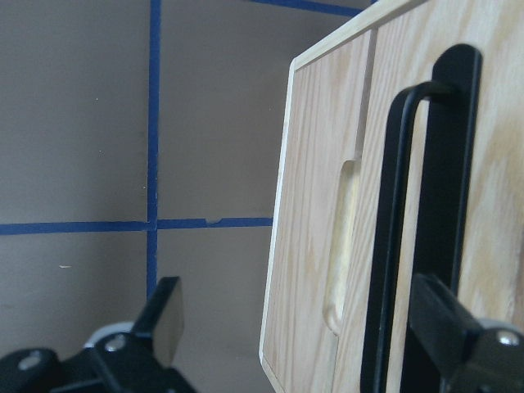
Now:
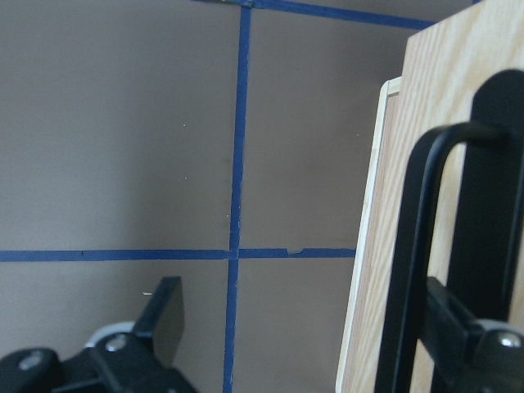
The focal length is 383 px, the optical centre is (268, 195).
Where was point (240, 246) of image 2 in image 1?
[158, 217]
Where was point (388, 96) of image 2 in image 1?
[295, 71]
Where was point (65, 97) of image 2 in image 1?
out of view
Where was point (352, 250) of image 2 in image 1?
[267, 218]
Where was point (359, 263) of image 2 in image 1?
[275, 229]
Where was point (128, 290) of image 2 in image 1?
[44, 262]
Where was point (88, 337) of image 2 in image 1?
[4, 311]
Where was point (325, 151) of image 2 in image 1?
[238, 125]
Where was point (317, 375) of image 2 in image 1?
[240, 340]
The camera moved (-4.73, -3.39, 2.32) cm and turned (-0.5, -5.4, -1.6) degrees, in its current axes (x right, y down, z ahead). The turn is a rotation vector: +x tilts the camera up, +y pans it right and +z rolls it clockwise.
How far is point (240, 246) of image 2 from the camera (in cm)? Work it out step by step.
In image 1: (158, 217)
Lens distortion: small
Without the rotation = (158, 217) rotated by (0.5, 5.4, 1.6) degrees = (196, 211)
Shift in x = 196 − 240 = -44 px
Pixels from centre = 196 − 268 = -72 px
Depth = (focal length × move right − pixels from centre × move ahead) / shift = (383 × (-4.73) − (-72) × 2.32) / (-44) = (-1811.59 − (-167.04)) / (-44) = -1644.55 / (-44) = 37.4 cm
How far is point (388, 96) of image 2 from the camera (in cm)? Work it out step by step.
In image 1: (295, 71)
Lens distortion: small
Without the rotation = (295, 71) rotated by (0.5, 5.4, 1.6) degrees = (335, 67)
Shift in x = 335 − 388 = -53 px
Pixels from centre = 335 − 268 = 67 px
Depth = (focal length × move right − pixels from centre × move ahead) / shift = (383 × (-4.73) − 67 × 2.32) / (-53) = (-1811.59 − 155.44) / (-53) = -1967.03 / (-53) = 37.1 cm
